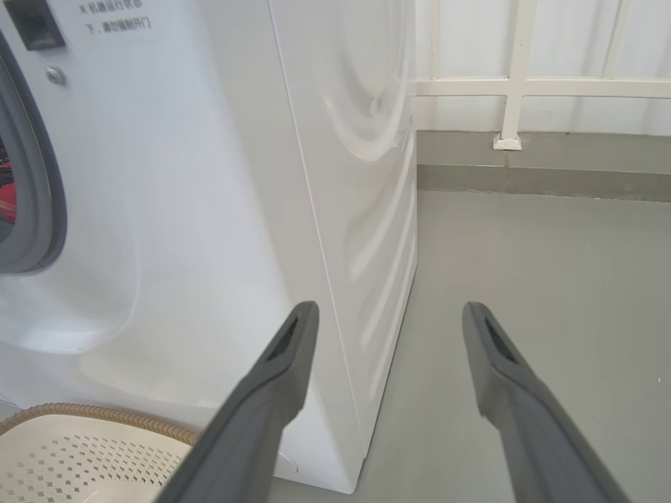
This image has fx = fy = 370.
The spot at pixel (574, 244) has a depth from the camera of 74.2cm.
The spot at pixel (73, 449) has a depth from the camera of 44.4cm.
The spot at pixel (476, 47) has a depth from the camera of 102.1cm.
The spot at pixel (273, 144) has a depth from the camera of 18.3cm.
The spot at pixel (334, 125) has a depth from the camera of 25.4cm.
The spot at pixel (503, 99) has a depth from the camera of 105.9cm.
